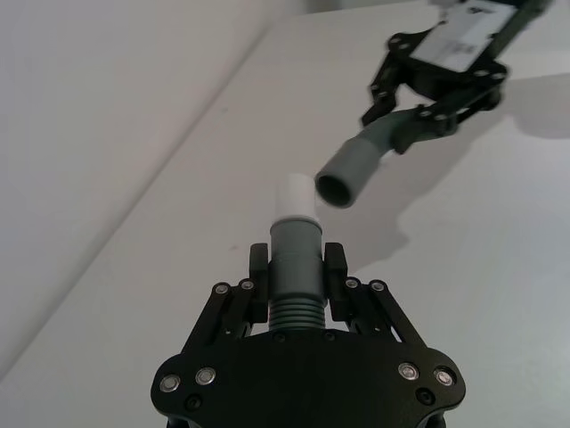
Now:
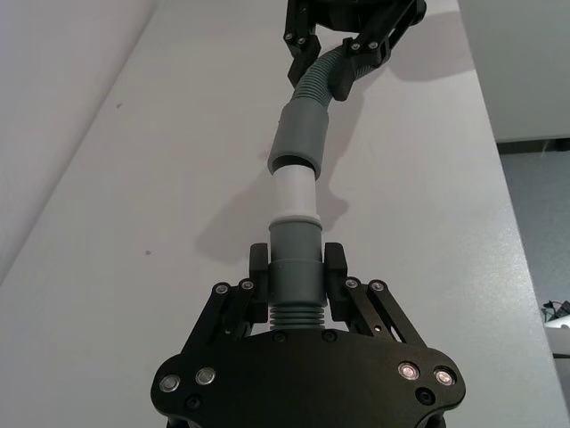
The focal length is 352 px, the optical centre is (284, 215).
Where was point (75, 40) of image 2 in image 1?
[238, 28]
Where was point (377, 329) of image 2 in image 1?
on the gripper
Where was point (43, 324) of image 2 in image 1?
[176, 266]
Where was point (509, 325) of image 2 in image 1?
out of view
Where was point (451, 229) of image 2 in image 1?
out of view
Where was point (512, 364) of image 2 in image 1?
out of view
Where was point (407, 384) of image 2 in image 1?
on the gripper
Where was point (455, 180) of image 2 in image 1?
out of view
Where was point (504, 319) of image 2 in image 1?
out of view
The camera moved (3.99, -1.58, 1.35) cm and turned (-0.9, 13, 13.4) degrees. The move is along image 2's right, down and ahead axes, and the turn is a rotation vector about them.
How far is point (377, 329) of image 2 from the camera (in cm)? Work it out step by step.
Same point in image 1: it moves with the camera, so can't triangulate
Depth by eye ≈ 12.6 cm
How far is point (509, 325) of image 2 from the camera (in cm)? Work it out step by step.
Same point in image 1: out of view, so can't triangulate
Depth by eye ≈ 24.1 cm
